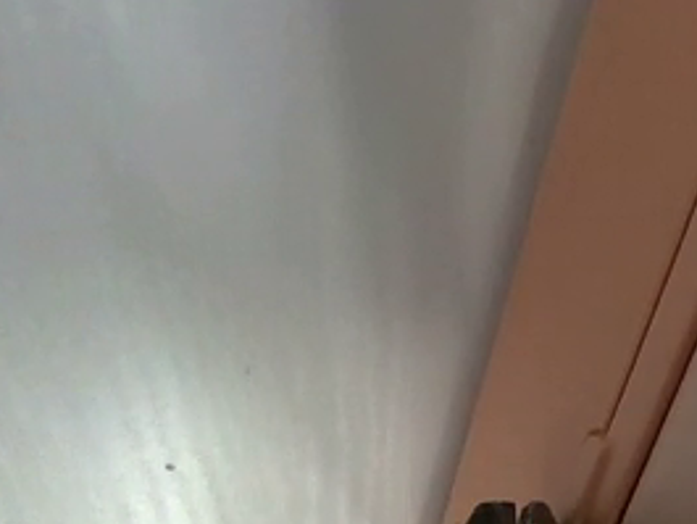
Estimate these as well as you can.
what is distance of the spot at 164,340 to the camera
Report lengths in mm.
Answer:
The spot at 164,340 sits about 161 mm away.
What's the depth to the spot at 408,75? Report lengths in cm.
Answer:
Roughly 14.8 cm from the viewpoint.
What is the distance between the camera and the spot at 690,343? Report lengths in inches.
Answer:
4.4 in or so.
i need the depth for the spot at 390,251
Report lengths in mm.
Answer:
Somewhere near 163 mm.
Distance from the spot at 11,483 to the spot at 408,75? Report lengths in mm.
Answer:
That's roughly 89 mm.
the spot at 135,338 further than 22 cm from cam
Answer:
no
